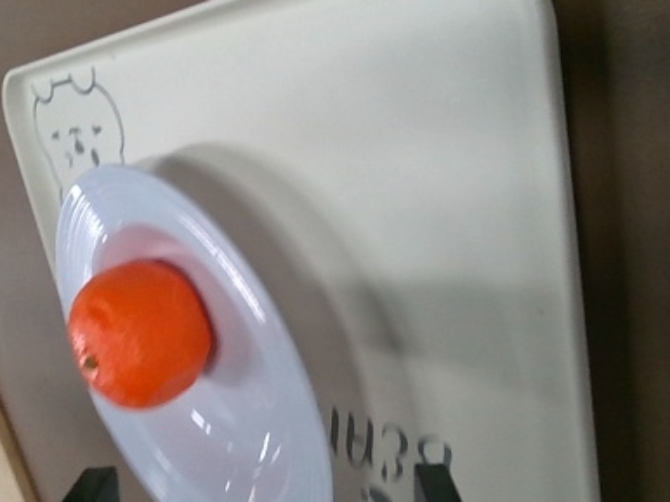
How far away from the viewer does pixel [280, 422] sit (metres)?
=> ~0.324 metres
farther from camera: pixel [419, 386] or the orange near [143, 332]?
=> the orange near [143, 332]
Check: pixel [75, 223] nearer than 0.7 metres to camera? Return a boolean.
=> true
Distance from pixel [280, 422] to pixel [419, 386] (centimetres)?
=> ~9.1 centimetres
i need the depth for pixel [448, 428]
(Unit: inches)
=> ~10.2 inches
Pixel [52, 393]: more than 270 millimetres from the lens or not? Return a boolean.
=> true
